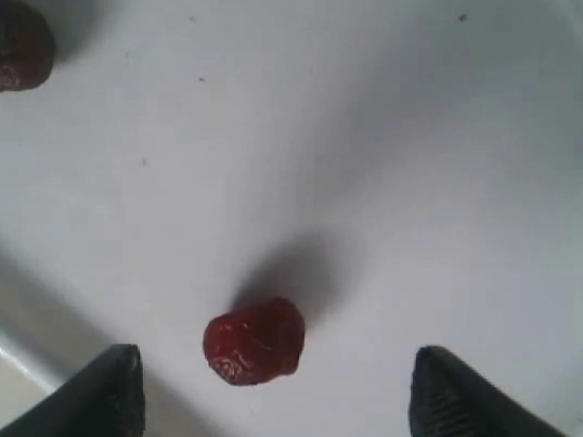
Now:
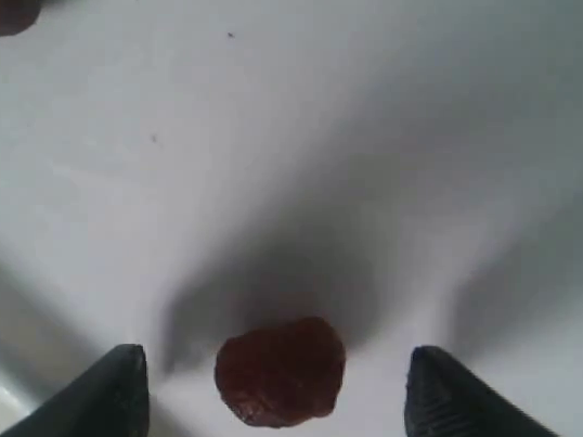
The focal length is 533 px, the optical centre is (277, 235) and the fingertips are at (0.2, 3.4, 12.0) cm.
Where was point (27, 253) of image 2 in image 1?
[45, 258]
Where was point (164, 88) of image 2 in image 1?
[150, 123]
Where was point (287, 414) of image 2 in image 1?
[261, 373]
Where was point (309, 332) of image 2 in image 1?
[276, 310]
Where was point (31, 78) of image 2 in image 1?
[46, 122]
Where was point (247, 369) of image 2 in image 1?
[229, 340]
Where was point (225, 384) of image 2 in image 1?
[212, 353]
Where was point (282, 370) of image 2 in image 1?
[255, 338]
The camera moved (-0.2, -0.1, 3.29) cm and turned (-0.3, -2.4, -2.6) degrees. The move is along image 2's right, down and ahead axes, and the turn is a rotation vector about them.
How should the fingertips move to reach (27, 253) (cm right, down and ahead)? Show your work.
Match in image 1: (45, 258)
Lens distortion: small
With the camera's turn undone = (45, 258) rotated by (0.3, 2.4, 2.6) degrees = (70, 245)
Parallax in x = 70 - 27 = 43 px
Pixels from centre = 70 - 277 = -207 px
Depth = (focal length · move right - pixels from centre · move ahead) / parallax = (533 · (-0.2) - (-207) · 3.29) / 43 = (-106.6 - (-681.03)) / 43 = 574.43 / 43 = 13.4 cm
Right of the camera = (x - centre x) · depth / focal length = (27 - 277) · 13.4 / 533 = -6.3 cm
Down from the camera = (y - centre y) · depth / focal length = (253 - 235) · 13.4 / 533 = 0.5 cm
Offset = (right, down, depth) - fingertips = (-6.3, 0.5, 13.4) - (0.2, 3.4, 12.0) = (-6.5, -2.9, 1.4) cm
Is that point where the fingertips would close? no
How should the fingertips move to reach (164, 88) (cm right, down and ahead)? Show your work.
Match in image 1: (150, 123)
Lens distortion: small
With the camera's turn undone = (150, 123) rotated by (0.3, 2.4, 2.6) degrees = (178, 116)
Parallax in y = 116 - 88 = 28 px
Pixels from centre = 116 - 235 = -119 px
Depth = (focal length · move down - pixels from centre · move ahead) / parallax = (533 · (-0.1) - (-119) · 3.29) / 28 = (-53.3 - (-391.51)) / 28 = 338.21 / 28 = 12.1 cm
Right of the camera = (x - centre x) · depth / focal length = (164 - 277) · 12.1 / 533 = -2.6 cm
Down from the camera = (y - centre y) · depth / focal length = (88 - 235) · 12.1 / 533 = -3.3 cm
Offset = (right, down, depth) - fingertips = (-2.6, -3.3, 12.1) - (0.2, 3.4, 12.0) = (-2.8, -6.7, 0.1) cm
Is that point where the fingertips would close? no
